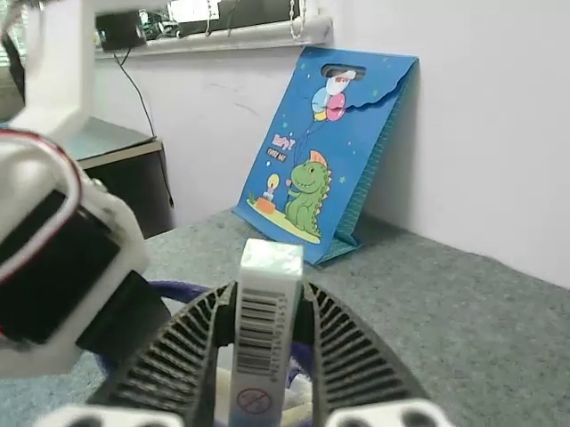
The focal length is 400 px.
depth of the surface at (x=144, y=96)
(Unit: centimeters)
102.0 cm

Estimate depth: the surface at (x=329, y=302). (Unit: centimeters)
11.4 cm

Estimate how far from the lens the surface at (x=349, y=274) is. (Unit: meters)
0.459 m

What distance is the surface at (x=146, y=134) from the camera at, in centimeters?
108.3 cm

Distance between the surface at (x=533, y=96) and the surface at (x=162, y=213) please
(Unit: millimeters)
1014 mm

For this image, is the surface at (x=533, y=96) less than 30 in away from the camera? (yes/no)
yes

